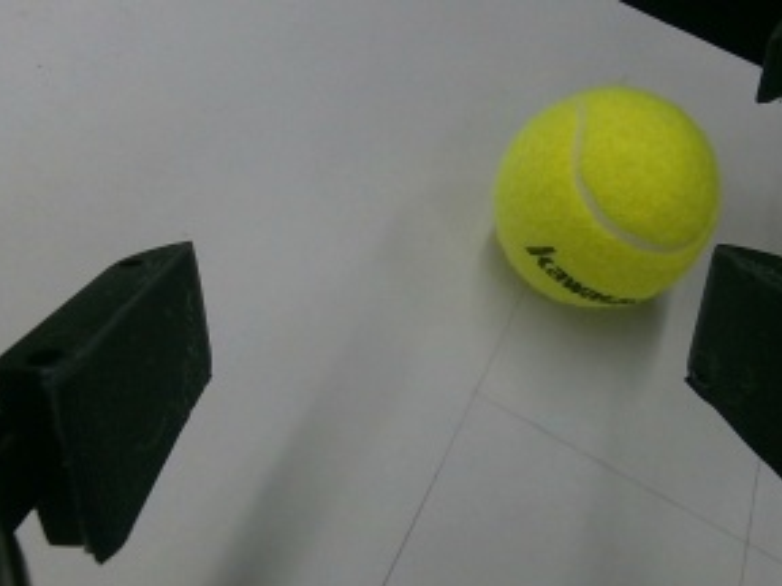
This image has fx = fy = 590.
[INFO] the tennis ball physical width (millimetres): 62
